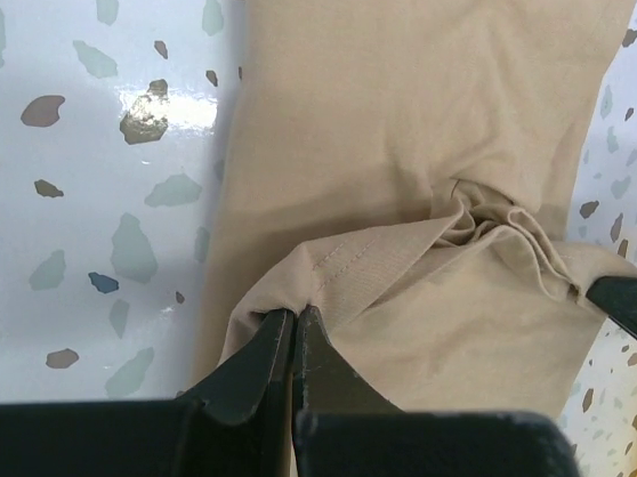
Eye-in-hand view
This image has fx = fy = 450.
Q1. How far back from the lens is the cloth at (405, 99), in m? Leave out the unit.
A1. 0.195

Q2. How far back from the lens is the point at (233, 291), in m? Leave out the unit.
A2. 0.179

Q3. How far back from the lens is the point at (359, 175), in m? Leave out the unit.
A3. 0.192

